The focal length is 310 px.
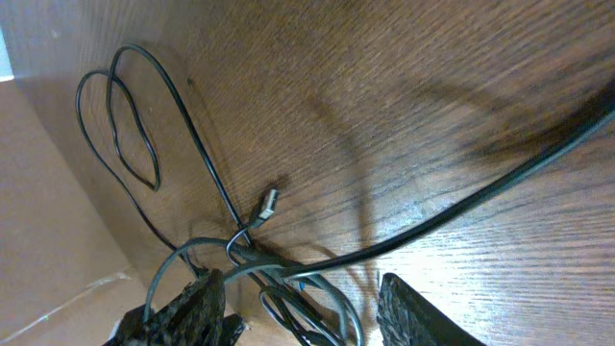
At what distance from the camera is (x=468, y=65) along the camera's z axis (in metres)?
0.085

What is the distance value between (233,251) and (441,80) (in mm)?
188

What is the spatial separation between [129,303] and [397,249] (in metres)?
0.636

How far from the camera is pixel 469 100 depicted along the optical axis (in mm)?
89

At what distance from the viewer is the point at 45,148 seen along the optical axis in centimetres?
58.5

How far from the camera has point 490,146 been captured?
0.090 m

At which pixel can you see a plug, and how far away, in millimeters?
(270, 201), 175 millimeters

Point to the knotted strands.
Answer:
(260, 259)

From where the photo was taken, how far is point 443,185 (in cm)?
10.5

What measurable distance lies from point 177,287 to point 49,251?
302mm

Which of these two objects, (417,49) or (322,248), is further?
(322,248)

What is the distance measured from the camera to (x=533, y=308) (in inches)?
4.02

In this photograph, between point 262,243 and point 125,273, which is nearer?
point 262,243

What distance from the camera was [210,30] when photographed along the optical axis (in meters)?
0.151

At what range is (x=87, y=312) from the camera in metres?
0.555

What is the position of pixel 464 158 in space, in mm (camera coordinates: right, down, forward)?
(50, -4, 97)

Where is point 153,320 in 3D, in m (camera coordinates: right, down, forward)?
(-0.030, 0.030, 0.062)

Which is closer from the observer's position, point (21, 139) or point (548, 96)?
point (548, 96)

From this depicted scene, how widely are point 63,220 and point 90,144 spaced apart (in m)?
0.258
